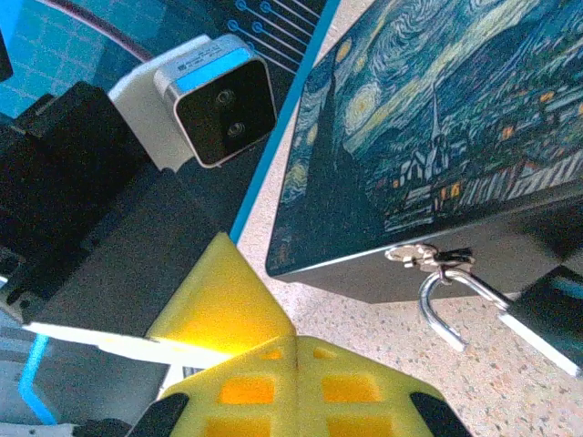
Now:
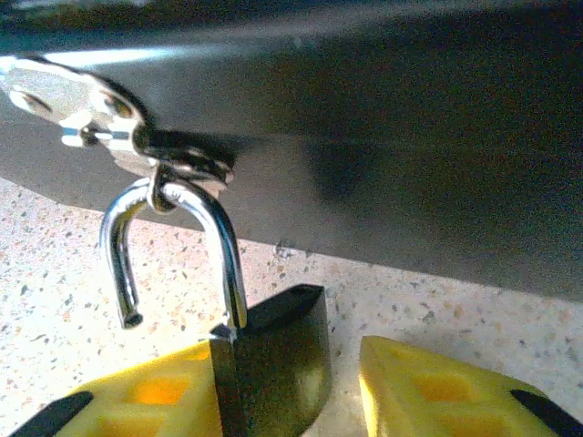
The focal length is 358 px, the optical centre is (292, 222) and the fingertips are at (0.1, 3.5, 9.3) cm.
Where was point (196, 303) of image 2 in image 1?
[480, 342]
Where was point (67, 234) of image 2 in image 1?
[382, 322]
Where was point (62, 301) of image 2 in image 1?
[394, 362]
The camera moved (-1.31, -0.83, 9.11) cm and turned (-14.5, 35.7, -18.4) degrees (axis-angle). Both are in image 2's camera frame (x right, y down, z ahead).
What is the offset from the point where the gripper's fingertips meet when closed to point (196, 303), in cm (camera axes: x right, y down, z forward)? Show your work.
In image 1: (480, 342)
Lens distortion: small
Without the rotation = (480, 342) rotated by (14.5, -35.7, 18.4) degrees = (214, 252)
Disparity in y = 252 - 303 = -51 px
Pixels from centre = 252 - 222 = 30 px
Depth = (focal length * move down - pixels from centre * move ahead) / disparity = (358 * (-0.83) - 30 * 9.11) / (-51) = (-297.14 - 273.3) / (-51) = -570.44 / (-51) = 11.2 cm
Right of the camera = (x - centre x) * depth / focal length = (196 - 292) * 11.2 / 358 = -3.0 cm
Down from the camera = (y - centre y) * depth / focal length = (303 - 222) * 11.2 / 358 = 2.5 cm
Offset = (right, down, depth) - fingertips = (-3.0, 2.5, 11.2) - (0.1, 3.5, 9.3) = (-3.1, -1.0, 1.9) cm
If I closed now, would that point be between the fingertips? no
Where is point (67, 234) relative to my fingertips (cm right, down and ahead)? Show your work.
In image 1: (382, 322)
Lens distortion: small
Without the rotation = (382, 322) rotated by (14.5, -35.7, 18.4) degrees = (131, 217)
Disparity in x = 131 - 67 = 64 px
Pixels from centre = 131 - 292 = -161 px
Depth = (focal length * move right - pixels from centre * move ahead) / disparity = (358 * (-1.31) - (-161) * 9.11) / 64 = (-468.98 - (-1466.71)) / 64 = 997.73 / 64 = 15.6 cm
Right of the camera = (x - centre x) * depth / focal length = (67 - 292) * 15.6 / 358 = -9.8 cm
Down from the camera = (y - centre y) * depth / focal length = (234 - 222) * 15.6 / 358 = 0.5 cm
Offset = (right, down, depth) - fingertips = (-9.8, 0.5, 15.6) - (0.1, 3.5, 9.3) = (-9.9, -3.0, 6.3) cm
If I closed now, would that point be between the fingertips? no
